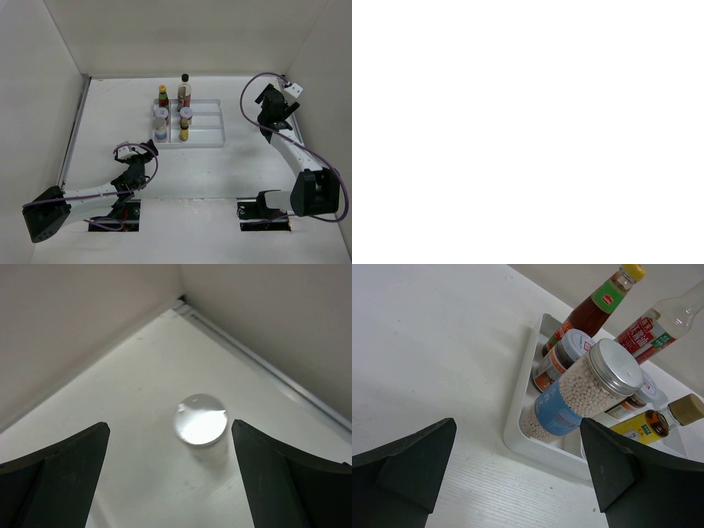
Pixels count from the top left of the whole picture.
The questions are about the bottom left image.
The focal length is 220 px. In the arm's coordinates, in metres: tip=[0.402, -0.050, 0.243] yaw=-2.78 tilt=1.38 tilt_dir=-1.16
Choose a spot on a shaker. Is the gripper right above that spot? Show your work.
Shaker: at (201, 420)
Going straight down, the gripper lands at: (208, 477)
Offset right in the image: about 0.013 m (measured parallel to the ground, though from here the point appears left of the landing spot)
Offset up in the image: about 0.032 m
Image right, in the arm's axes = (cos(yaw), sin(yaw)) = (cos(-2.78), sin(-2.78)) = (-0.935, -0.354)
Image up, in the arm's axes = (-sin(yaw), cos(yaw)) = (0.354, -0.935)
Move = offset right * image right + offset up * image up = 0.013 * (-0.935, -0.354) + 0.032 * (0.354, -0.935) = (-0.001, -0.035) m
Goal = tip + move = (0.402, -0.050) + (-0.001, -0.035) = (0.401, -0.085) m
Distance to move = sqrt((-0.001)^2 + (-0.035)^2) = 0.035 m
Lined up (within 0.02 m)? 0.035 >= 0.02, so no
